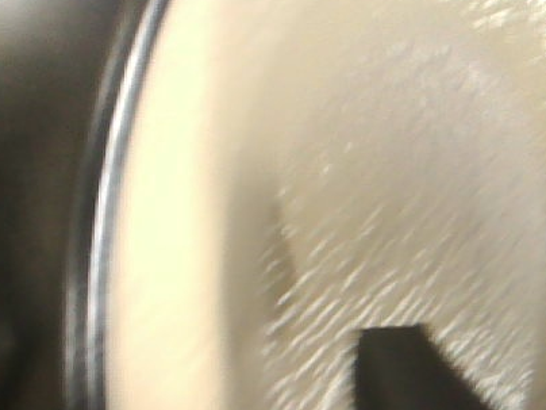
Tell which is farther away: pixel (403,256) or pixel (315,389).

Pixel (403,256).

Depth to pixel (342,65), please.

0.15 m.

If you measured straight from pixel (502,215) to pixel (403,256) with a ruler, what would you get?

0.04 m.

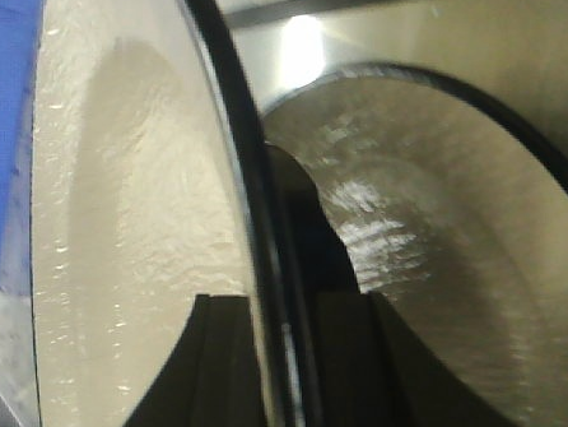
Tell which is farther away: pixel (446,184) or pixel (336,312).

Pixel (446,184).

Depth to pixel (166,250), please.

0.19 m.

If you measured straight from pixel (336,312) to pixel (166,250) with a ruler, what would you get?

0.11 m.

